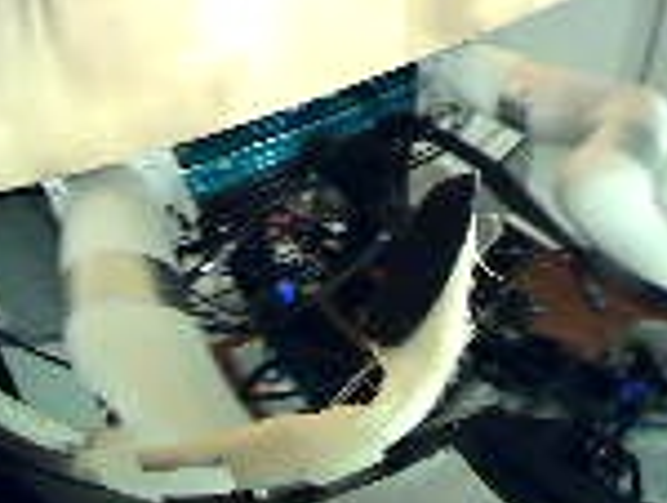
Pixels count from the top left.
The photo places point (624, 6) at a depth of 61 cm.
The photo places point (593, 60) at a depth of 83 cm.
The photo places point (375, 180) at a depth of 54 cm.
The photo places point (562, 60) at a depth of 91 cm.
